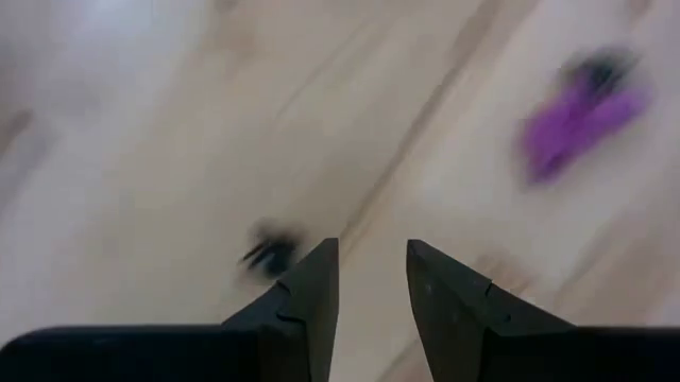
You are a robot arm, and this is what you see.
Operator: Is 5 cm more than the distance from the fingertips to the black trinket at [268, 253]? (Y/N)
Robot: N
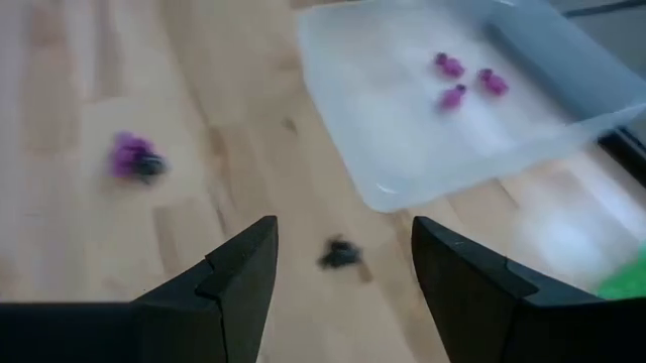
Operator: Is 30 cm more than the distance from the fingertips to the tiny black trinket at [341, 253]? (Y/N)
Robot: Y
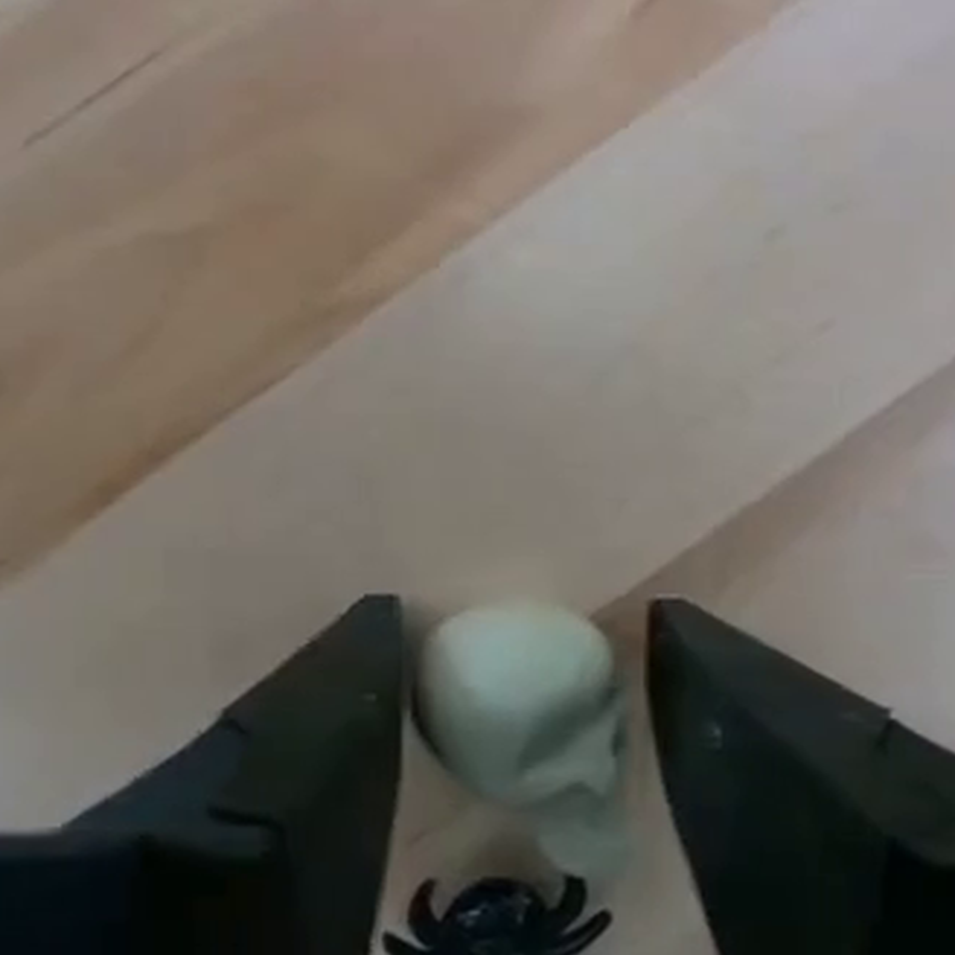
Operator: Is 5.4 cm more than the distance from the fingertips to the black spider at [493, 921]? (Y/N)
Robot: Y
